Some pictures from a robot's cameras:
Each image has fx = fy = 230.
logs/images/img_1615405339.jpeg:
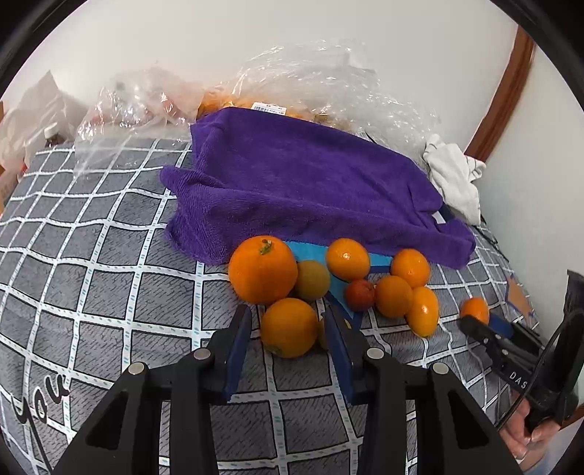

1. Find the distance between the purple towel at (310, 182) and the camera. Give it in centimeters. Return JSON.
{"estimate_cm": 24.6}
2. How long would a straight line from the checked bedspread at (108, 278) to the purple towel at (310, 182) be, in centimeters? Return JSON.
{"estimate_cm": 21.4}
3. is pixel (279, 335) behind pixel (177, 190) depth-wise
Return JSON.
{"estimate": false}
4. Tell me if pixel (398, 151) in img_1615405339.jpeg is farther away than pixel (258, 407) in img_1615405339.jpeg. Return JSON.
{"estimate": true}
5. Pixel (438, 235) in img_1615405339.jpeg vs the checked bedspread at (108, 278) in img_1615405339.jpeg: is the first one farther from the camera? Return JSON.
{"estimate": true}
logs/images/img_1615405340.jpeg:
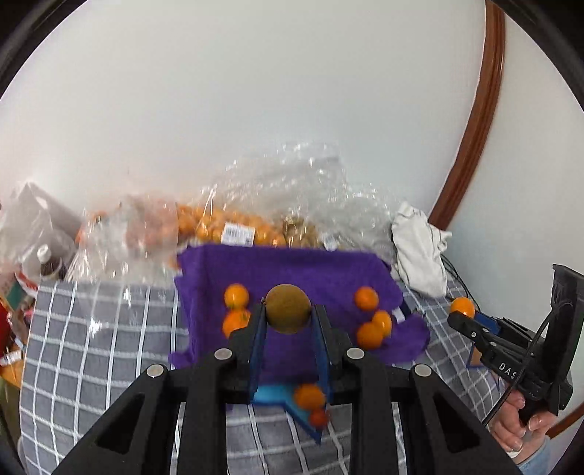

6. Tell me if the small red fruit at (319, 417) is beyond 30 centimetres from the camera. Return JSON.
{"estimate": false}
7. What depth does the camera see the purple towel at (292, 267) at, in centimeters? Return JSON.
{"estimate_cm": 37.8}
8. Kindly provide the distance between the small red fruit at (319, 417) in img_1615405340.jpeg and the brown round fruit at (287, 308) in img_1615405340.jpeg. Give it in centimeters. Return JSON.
{"estimate_cm": 17.3}
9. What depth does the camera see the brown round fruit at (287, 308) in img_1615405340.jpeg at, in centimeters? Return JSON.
{"estimate_cm": 11.1}
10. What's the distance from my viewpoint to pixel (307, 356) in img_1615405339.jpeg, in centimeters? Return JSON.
{"estimate_cm": 12.2}
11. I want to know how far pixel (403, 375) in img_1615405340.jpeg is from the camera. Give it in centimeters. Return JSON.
{"estimate_cm": 6.4}
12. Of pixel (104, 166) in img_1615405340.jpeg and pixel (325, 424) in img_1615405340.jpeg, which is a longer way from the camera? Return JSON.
{"estimate": "pixel (104, 166) in img_1615405340.jpeg"}
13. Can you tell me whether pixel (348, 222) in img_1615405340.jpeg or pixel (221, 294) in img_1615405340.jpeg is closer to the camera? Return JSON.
{"estimate": "pixel (221, 294) in img_1615405340.jpeg"}
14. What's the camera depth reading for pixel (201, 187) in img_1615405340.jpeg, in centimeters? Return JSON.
{"estimate_cm": 42.4}
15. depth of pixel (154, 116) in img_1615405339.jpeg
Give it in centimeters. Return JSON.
{"estimate_cm": 22.1}
